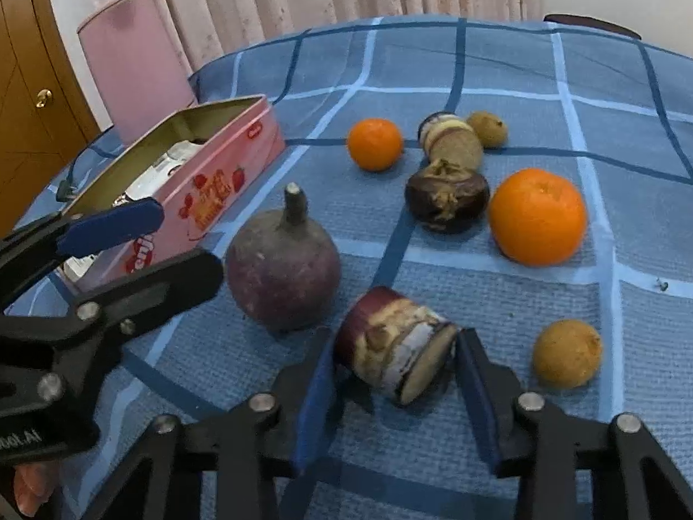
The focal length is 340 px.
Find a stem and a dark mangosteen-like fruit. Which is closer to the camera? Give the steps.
Stem: pixel (295, 206), depth: about 11.9 cm
Dark mangosteen-like fruit: pixel (447, 196), depth: about 15.6 cm
Depths: 11.9 < 15.6
Answer: stem
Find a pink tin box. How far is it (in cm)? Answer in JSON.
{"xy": [222, 185], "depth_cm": 21.0}
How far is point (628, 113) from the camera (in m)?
0.24
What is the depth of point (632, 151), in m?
0.20
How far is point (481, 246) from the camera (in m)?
0.16
